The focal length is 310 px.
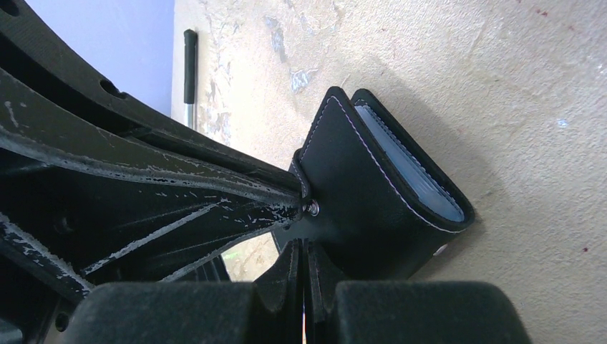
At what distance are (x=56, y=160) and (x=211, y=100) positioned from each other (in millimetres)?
267

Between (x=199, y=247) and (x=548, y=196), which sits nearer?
(x=548, y=196)

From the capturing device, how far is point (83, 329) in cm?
3.1

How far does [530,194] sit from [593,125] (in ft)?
0.077

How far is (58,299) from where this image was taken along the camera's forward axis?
0.102m

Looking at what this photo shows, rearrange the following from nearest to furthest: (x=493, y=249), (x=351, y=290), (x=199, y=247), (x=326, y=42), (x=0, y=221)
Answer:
(x=351, y=290)
(x=0, y=221)
(x=493, y=249)
(x=199, y=247)
(x=326, y=42)

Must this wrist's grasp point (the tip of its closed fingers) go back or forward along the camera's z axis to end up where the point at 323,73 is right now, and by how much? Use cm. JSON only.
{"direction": "forward", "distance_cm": 2.0}

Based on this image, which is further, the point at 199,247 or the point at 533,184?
the point at 199,247

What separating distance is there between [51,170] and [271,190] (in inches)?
2.66

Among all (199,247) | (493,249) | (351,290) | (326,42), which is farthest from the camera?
(326,42)

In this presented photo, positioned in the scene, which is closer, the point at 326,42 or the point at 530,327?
the point at 530,327

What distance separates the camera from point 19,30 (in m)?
0.084

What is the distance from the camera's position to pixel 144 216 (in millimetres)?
107

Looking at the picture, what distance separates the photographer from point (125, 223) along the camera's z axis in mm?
107

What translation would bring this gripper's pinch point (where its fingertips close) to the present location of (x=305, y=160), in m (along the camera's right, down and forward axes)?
(0.001, -0.043, 0.003)

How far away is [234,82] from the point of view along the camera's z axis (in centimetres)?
26.9

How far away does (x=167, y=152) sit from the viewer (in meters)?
0.099

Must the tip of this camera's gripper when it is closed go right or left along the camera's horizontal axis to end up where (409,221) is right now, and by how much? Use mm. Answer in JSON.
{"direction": "right", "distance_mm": 35}

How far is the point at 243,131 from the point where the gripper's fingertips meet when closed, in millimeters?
150

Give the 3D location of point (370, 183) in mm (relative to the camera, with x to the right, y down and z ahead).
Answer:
(22, 3, 111)

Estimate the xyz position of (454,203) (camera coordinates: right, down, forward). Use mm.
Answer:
(49, 10, 104)

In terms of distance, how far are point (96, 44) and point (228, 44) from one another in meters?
0.290

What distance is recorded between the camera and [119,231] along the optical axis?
106 mm

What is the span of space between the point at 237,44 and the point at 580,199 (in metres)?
0.246

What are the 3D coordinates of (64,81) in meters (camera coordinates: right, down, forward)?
(-0.070, -0.027, 0.088)

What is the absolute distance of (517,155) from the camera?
0.304ft

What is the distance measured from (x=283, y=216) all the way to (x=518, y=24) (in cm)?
10.1
